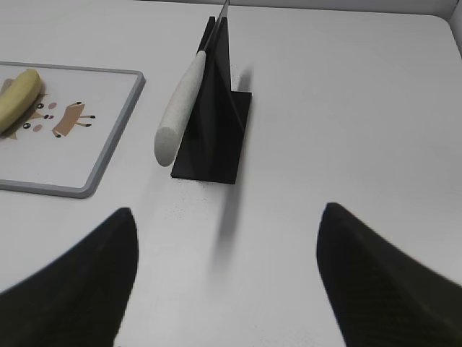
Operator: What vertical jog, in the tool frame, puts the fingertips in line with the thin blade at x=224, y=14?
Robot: Up 5.6 cm
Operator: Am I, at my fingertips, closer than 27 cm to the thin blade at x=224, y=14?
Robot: No
